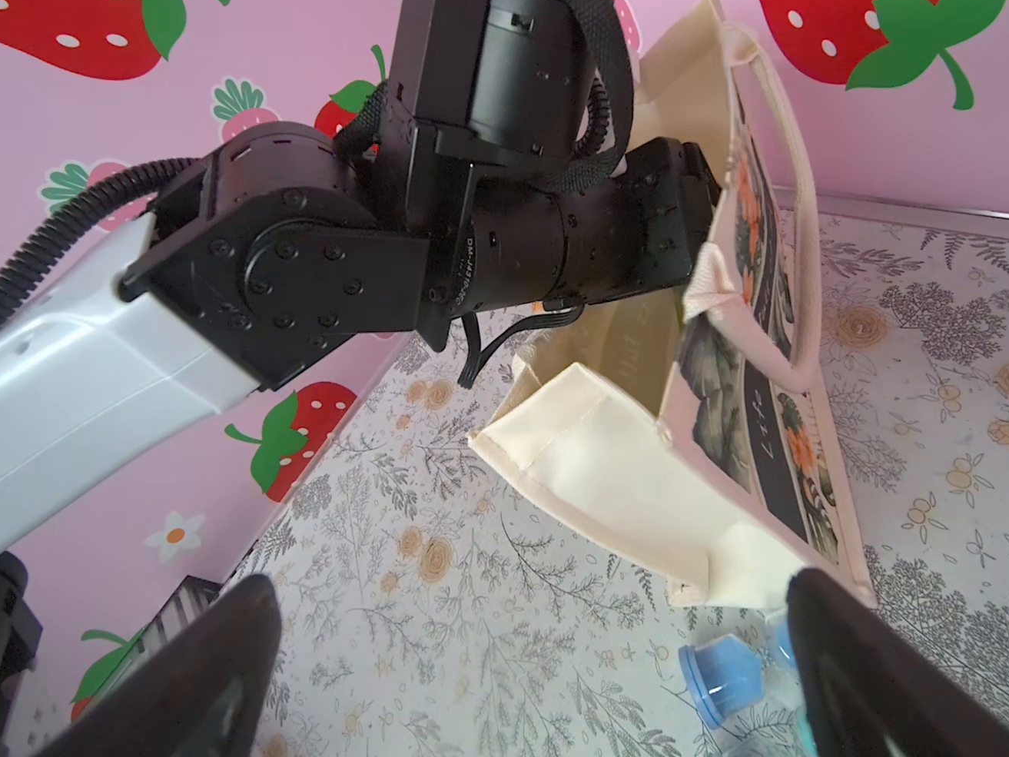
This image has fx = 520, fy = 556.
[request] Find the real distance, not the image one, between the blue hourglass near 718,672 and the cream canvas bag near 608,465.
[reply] 18.1 centimetres
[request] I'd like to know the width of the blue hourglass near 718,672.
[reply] 5.1 centimetres
